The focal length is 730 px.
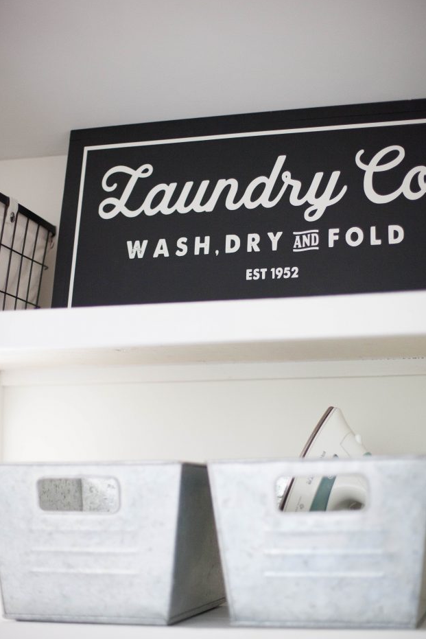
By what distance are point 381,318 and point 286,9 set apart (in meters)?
0.49

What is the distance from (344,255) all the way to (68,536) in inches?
22.7

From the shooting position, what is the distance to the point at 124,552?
32.0 inches

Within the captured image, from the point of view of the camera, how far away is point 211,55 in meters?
1.12

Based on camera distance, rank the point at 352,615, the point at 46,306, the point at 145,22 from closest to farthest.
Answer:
the point at 352,615
the point at 145,22
the point at 46,306

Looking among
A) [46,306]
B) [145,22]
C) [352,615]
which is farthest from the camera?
[46,306]

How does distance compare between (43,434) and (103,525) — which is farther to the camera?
(43,434)

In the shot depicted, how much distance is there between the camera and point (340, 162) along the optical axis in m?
1.16

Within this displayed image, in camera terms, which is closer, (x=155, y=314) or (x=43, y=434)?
(x=155, y=314)

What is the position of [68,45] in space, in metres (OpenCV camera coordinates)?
(-0.22, -0.42, 1.11)

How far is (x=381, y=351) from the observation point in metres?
1.04

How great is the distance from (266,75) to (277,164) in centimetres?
14

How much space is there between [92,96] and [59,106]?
0.22 feet

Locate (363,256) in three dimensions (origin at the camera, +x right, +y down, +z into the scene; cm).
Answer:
(23, -10, 111)

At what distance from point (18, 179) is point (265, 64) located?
54cm

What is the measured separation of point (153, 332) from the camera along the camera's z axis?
2.90ft

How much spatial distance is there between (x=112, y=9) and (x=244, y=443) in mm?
683

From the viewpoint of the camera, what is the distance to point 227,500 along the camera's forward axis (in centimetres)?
79

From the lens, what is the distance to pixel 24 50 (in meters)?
1.13

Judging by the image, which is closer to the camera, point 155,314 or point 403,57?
point 155,314

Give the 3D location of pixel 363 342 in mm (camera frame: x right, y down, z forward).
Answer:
(194, 30, 940)

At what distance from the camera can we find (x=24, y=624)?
83cm

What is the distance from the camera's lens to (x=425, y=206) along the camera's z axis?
3.66 feet
